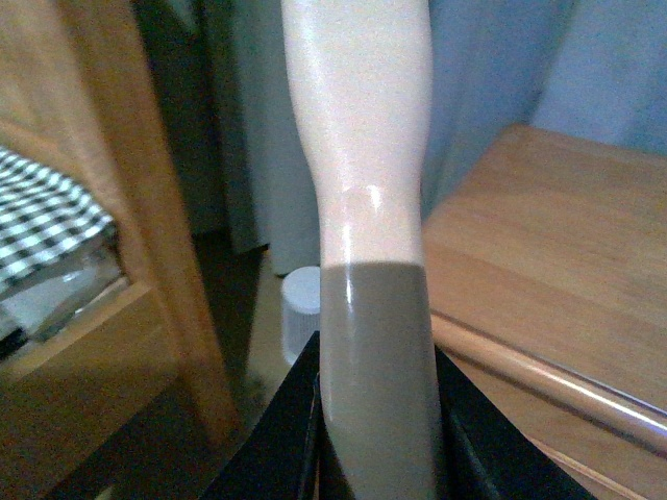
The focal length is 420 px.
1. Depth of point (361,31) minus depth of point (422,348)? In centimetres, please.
2.0 centimetres.
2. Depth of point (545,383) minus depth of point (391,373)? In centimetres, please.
20.9 centimetres.
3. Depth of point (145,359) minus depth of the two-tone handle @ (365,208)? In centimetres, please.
37.2 centimetres.
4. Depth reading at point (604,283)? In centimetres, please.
35.2 centimetres.
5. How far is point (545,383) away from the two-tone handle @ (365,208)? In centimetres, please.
26.0 centimetres.
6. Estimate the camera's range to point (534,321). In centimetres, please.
31.8 centimetres.
